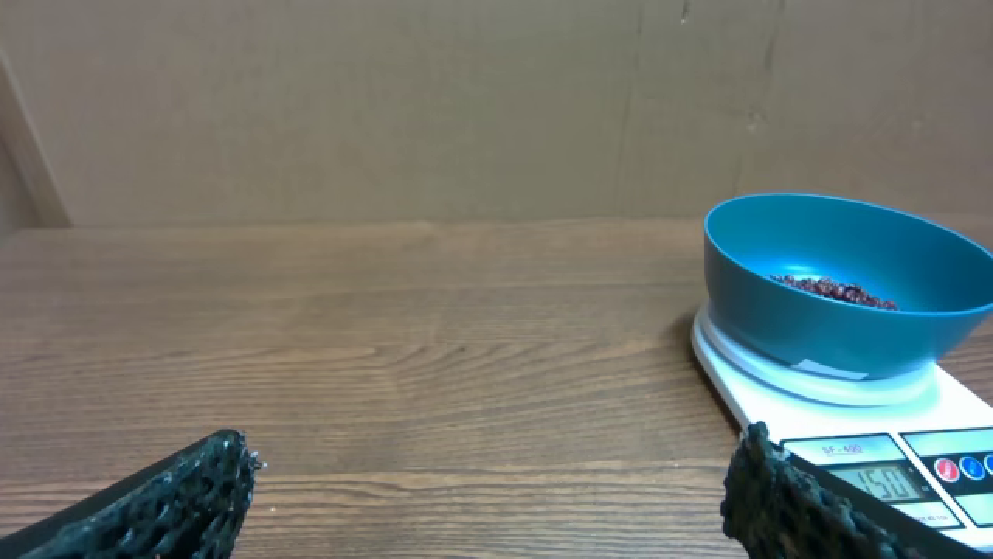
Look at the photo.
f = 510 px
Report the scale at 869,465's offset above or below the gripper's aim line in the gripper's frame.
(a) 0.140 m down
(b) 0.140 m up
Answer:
a
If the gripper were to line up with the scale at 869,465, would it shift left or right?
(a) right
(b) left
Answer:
a
